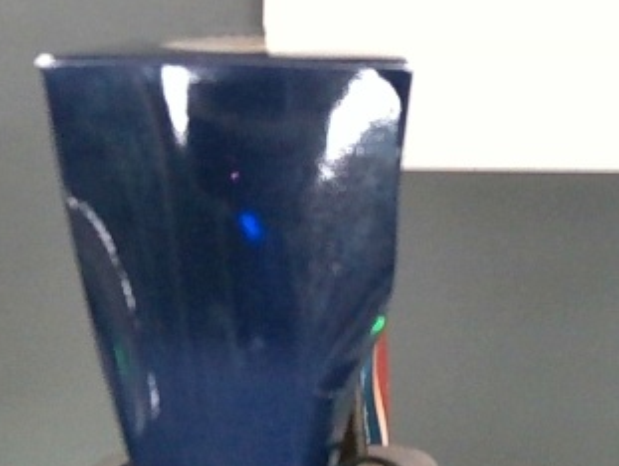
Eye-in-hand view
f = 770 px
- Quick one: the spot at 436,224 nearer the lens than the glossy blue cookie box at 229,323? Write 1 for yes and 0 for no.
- 0
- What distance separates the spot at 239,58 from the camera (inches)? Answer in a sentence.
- Looking through the camera, the spot at 239,58 is about 3.0 in away.
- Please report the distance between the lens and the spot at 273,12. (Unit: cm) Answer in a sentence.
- The spot at 273,12 is at a depth of 42.0 cm.
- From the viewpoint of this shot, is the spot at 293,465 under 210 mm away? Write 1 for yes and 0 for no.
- 1
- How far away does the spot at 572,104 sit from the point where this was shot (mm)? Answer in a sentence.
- The range from the camera to the spot at 572,104 is 457 mm.
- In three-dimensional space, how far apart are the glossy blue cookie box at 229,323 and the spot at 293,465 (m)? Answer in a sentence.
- A straight line from the glossy blue cookie box at 229,323 to the spot at 293,465 would be 0.019 m long.
